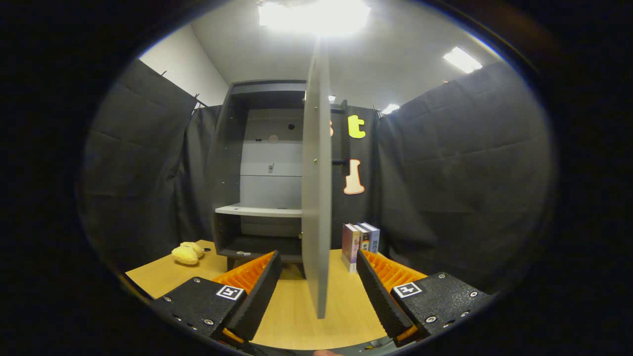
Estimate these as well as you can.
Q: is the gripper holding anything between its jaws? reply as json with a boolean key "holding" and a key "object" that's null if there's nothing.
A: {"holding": false, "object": null}
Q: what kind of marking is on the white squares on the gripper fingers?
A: black and white tag-like pattern
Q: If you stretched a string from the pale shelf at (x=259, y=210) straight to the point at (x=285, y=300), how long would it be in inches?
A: 15.3 inches.
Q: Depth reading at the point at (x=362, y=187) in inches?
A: 48.2 inches.
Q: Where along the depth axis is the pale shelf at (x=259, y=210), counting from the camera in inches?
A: 22.7 inches.
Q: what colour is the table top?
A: light yellowish wood
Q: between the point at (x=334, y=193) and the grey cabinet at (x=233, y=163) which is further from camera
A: The point at (x=334, y=193).
